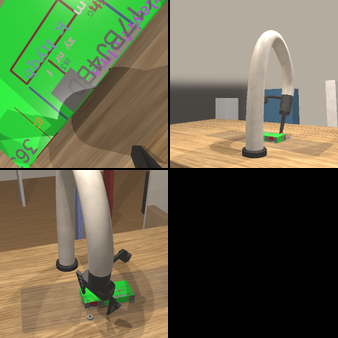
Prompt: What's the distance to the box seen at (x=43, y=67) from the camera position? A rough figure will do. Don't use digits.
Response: Sixteen centimetres.

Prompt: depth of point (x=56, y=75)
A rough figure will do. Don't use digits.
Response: Sixteen centimetres.

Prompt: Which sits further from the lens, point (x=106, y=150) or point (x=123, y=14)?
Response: Point (x=106, y=150).

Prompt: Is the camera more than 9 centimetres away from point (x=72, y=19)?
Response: Yes.

